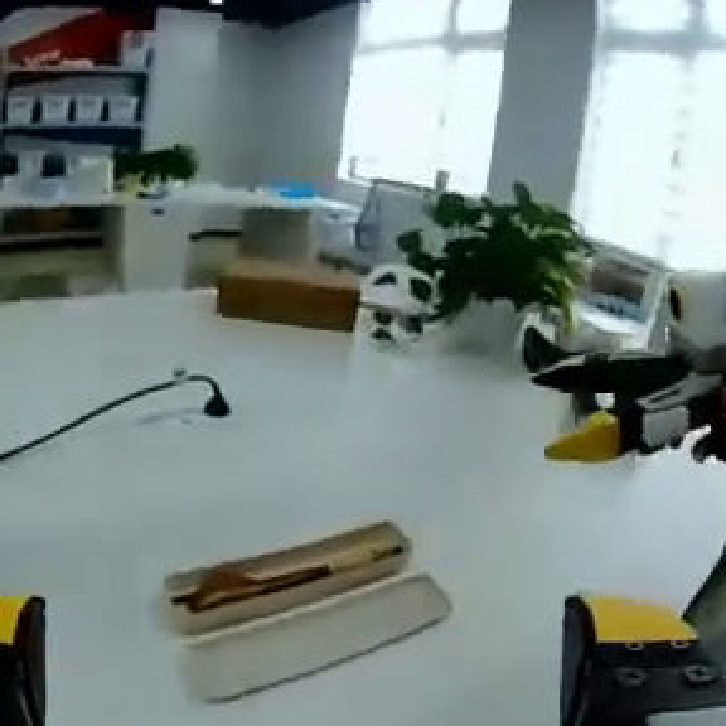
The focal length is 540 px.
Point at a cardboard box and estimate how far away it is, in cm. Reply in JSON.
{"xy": [306, 296], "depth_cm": 111.0}
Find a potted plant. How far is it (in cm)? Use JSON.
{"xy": [512, 258], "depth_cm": 104.3}
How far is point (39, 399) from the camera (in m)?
0.686
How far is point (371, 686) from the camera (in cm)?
35.8
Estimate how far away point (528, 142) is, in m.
2.833
